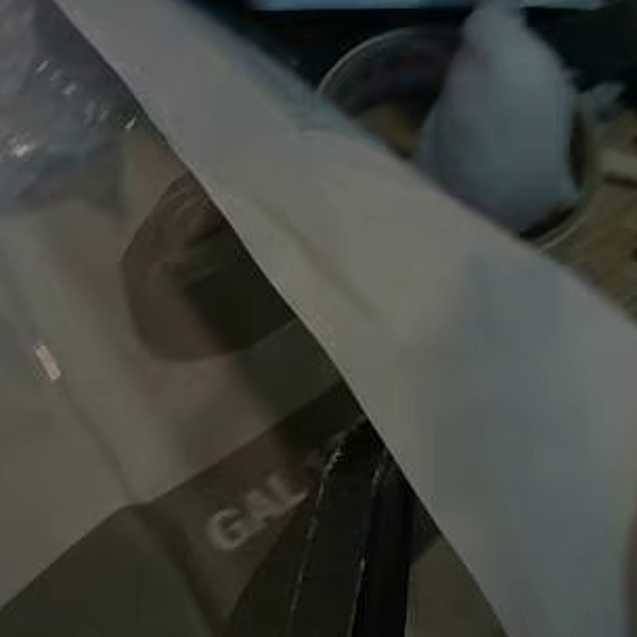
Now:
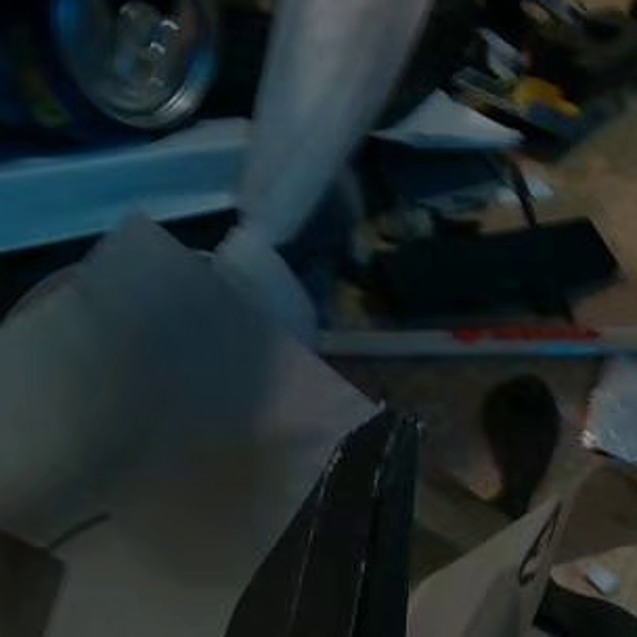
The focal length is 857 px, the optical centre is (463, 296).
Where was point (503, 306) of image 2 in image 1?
out of view
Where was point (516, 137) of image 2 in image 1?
out of view
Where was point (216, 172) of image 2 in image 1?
out of view
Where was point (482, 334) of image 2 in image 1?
out of view
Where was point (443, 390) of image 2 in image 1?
out of view
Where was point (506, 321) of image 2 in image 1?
out of view
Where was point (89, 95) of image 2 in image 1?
out of view
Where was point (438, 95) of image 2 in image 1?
out of view
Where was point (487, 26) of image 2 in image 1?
out of view
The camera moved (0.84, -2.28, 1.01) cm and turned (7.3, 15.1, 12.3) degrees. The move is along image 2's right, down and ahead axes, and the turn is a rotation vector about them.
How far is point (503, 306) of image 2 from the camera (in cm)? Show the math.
Match in image 1: out of view, so can't triangulate
Estimated depth ~ 27.6 cm
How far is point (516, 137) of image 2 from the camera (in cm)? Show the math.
Match in image 1: out of view, so can't triangulate
Estimated depth ~ 32.6 cm
